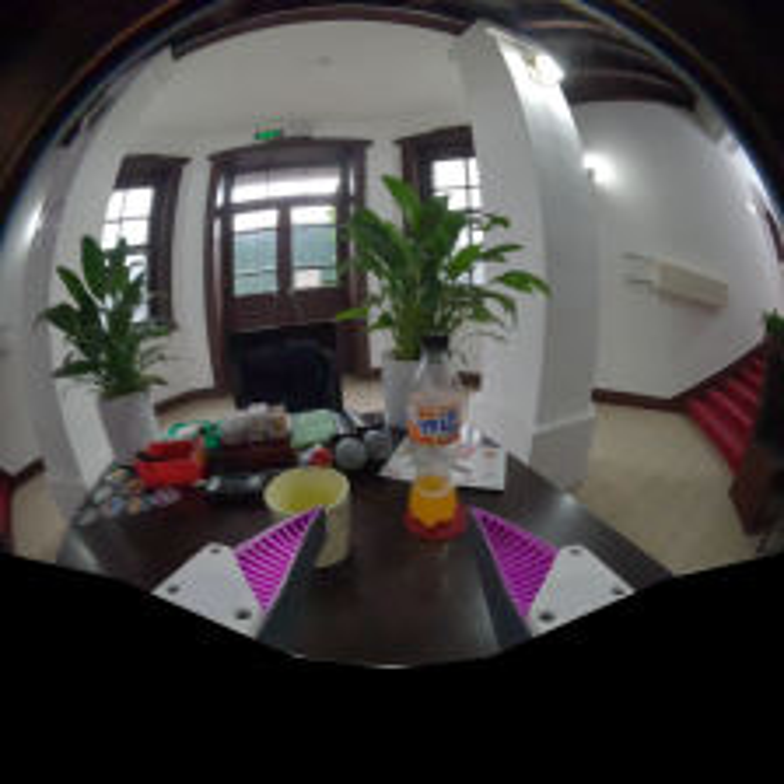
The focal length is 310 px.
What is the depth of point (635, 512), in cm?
108.6
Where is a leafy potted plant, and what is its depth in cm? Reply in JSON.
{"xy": [421, 274], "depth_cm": 63.7}
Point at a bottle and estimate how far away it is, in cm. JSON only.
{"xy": [435, 393], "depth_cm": 30.3}
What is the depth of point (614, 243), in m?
2.23
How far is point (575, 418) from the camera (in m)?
1.30
